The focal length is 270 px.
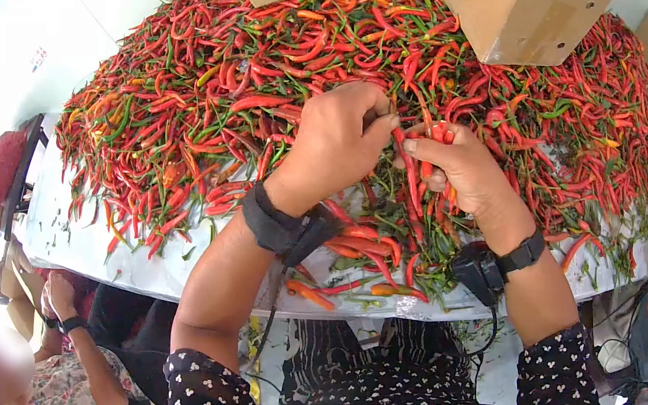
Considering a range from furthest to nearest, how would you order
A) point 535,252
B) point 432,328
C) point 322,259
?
1. point 432,328
2. point 322,259
3. point 535,252

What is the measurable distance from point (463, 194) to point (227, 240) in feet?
0.73

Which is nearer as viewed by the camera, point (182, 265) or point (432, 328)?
point (182, 265)

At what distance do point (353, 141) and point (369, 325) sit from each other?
89.4 centimetres

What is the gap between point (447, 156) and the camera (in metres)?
0.21

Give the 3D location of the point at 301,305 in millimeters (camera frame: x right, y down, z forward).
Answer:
(-26, 115, 285)

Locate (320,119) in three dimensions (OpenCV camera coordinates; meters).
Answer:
(-0.003, -0.065, 0.204)

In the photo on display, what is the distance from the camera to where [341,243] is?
0.951 feet

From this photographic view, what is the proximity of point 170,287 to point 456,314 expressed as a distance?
37.6 cm

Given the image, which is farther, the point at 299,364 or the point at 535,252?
the point at 299,364

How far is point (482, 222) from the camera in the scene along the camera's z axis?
0.775 ft

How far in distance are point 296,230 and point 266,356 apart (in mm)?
914

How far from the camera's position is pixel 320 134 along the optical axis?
202 mm

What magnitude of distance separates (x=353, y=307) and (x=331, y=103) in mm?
208

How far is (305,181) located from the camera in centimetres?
20.8

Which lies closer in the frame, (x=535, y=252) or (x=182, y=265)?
(x=535, y=252)

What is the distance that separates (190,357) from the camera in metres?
0.20

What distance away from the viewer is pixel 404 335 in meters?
0.45

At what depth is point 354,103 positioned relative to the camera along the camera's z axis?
198 mm

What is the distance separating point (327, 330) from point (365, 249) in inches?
11.48

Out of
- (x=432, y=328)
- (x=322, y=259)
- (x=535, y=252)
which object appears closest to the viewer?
(x=535, y=252)

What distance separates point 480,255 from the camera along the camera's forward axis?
239 millimetres

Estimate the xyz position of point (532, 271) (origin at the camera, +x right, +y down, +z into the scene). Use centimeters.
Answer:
(20.5, 6.6, 20.0)
